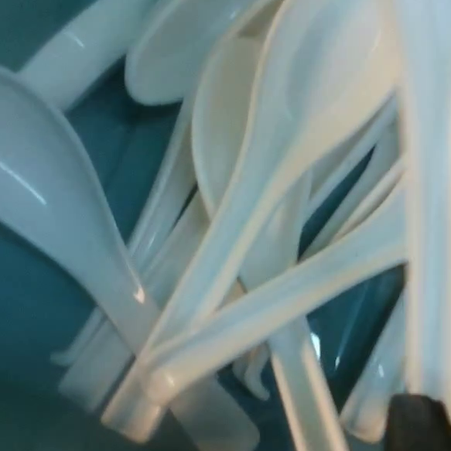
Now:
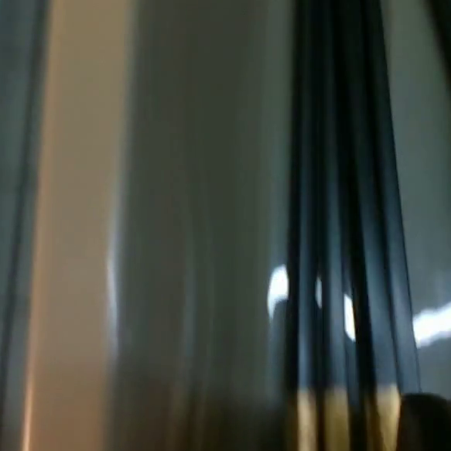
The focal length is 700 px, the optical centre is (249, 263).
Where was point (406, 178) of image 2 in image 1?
out of view
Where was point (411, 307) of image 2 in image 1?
out of view
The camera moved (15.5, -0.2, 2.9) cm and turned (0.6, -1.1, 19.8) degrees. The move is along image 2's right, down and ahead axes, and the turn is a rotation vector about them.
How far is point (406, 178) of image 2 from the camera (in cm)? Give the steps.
Same point in image 1: out of view, so can't triangulate
Estimated depth ≈ 16.5 cm
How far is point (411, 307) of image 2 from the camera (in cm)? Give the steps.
Same point in image 1: out of view, so can't triangulate
Estimated depth ≈ 15.9 cm
